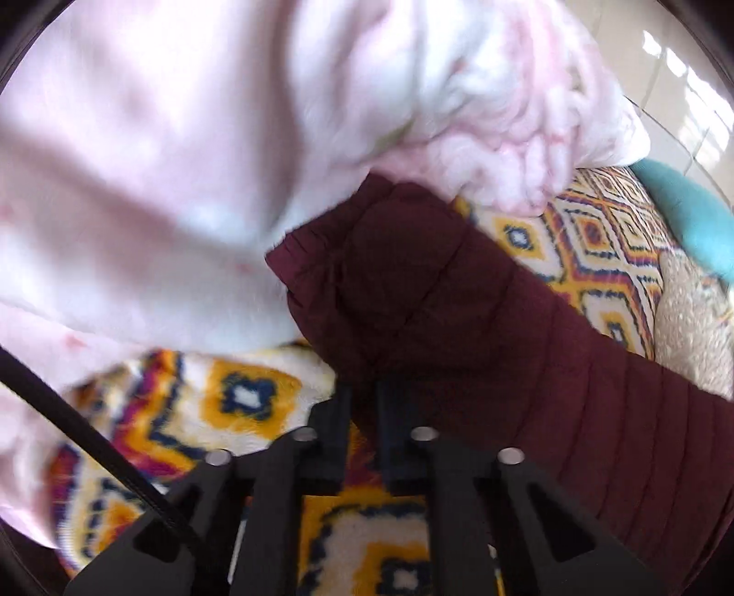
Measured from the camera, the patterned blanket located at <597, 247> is 23.2 cm away.
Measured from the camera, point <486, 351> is 13.1 cm away.
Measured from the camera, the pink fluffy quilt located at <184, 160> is 8.7 cm away.
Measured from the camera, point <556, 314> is 14.8 cm away.
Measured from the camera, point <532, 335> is 13.7 cm away.
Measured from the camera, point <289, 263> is 12.7 cm away.
